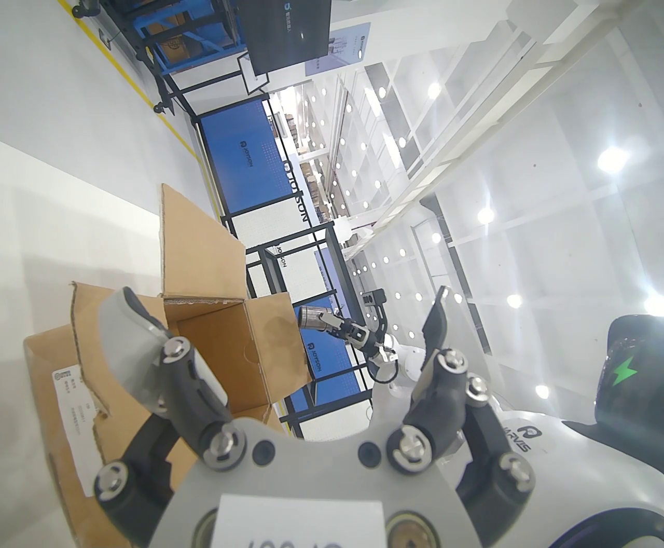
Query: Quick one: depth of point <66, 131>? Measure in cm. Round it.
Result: 114 cm, roughly.
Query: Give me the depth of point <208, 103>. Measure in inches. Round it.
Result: Point <208, 103> sits about 134 in away.
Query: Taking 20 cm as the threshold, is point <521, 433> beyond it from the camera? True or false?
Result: True.
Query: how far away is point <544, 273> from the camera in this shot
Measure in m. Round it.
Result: About 3.87 m from the camera.
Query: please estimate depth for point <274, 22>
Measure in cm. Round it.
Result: Looks like 199 cm.
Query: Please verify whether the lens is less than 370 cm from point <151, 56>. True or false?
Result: True.
